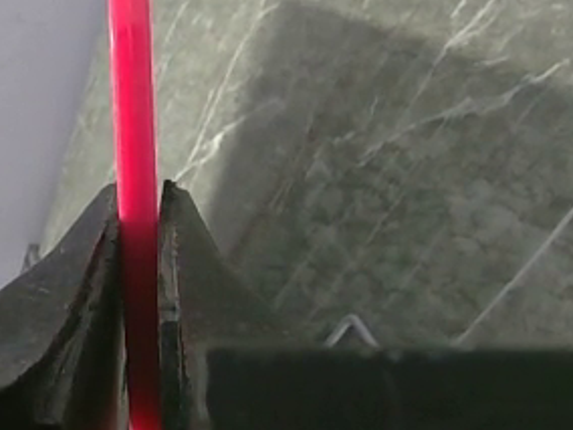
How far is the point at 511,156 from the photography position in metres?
0.330

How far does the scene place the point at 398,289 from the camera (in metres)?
0.376

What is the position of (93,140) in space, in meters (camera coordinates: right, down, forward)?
(-0.208, -0.079, 0.837)

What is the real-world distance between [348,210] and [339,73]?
0.081m

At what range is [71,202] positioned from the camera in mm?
866

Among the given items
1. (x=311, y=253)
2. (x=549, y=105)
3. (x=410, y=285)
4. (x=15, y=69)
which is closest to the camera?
(x=549, y=105)

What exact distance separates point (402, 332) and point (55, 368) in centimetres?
31.0

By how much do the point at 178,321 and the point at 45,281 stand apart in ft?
0.065

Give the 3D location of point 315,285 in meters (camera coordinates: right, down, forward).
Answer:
(0.014, 0.036, 0.433)

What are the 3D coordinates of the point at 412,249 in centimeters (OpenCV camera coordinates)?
(5.5, 1.4, 37.2)

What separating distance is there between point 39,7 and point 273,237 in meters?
0.536

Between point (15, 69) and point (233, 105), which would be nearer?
point (233, 105)

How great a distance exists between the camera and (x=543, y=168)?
0.316m

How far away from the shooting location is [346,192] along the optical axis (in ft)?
1.383

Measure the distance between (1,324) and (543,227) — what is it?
10.32 inches

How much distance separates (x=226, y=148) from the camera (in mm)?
549

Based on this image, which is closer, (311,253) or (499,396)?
(499,396)

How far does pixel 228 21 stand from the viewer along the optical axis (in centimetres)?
58.1

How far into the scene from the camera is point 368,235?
40.1 centimetres

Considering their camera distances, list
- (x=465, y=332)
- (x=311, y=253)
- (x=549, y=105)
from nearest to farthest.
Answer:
(x=549, y=105)
(x=465, y=332)
(x=311, y=253)

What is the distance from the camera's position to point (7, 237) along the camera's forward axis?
3.118 ft

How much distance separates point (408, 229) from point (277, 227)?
0.116 m
